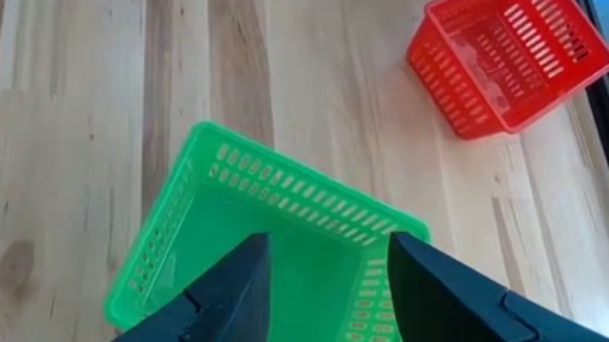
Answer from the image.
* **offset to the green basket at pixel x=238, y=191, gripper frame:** left: 4.5 cm, then down: 5.9 cm, then forward: 17.4 cm
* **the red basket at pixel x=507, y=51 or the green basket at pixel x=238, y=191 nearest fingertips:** the green basket
